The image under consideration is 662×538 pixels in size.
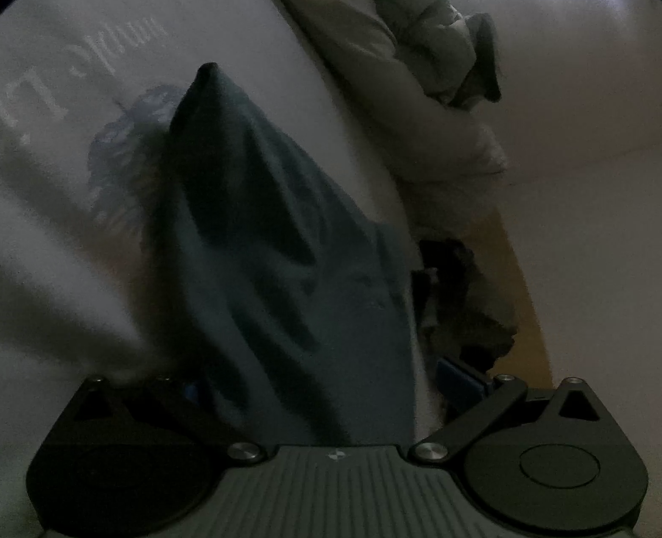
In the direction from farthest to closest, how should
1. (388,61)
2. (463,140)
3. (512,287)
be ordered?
1. (512,287)
2. (463,140)
3. (388,61)

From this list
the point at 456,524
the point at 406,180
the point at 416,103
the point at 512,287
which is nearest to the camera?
the point at 456,524

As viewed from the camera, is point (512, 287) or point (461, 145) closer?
point (461, 145)

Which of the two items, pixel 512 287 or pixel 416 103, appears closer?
pixel 416 103

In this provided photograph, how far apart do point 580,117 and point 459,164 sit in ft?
3.18

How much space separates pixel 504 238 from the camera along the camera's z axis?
4.441ft

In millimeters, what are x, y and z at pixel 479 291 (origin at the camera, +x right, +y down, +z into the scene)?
(297, 42, 592)

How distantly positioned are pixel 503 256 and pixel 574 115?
0.84 meters

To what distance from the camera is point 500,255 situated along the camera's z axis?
1.32 m

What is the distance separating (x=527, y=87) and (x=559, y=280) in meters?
0.87

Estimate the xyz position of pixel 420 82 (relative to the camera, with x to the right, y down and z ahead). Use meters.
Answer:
(0.209, -0.444, 0.643)

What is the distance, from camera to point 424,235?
3.218ft

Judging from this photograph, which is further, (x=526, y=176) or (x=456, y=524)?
(x=526, y=176)

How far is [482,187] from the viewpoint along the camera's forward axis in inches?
38.34

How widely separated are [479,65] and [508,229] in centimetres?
95.7

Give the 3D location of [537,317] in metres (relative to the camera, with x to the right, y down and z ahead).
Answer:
(0.833, 0.188, 1.085)

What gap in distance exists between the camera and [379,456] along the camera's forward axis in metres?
0.06

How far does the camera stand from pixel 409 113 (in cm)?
65.0

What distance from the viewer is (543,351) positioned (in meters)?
1.00

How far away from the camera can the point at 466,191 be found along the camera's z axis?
0.97 meters

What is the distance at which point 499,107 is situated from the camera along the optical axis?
3.731 feet

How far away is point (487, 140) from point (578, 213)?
798 millimetres

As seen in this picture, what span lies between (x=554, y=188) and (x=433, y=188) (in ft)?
3.04
